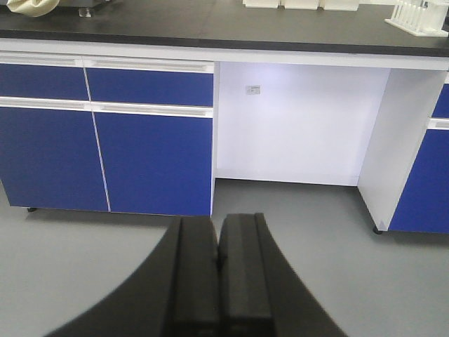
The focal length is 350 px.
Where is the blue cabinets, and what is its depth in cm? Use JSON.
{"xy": [151, 140], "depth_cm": 114.5}
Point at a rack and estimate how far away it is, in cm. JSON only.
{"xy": [419, 15], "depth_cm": 106.3}
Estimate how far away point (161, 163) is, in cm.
118.8
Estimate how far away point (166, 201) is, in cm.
126.9
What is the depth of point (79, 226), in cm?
132.4
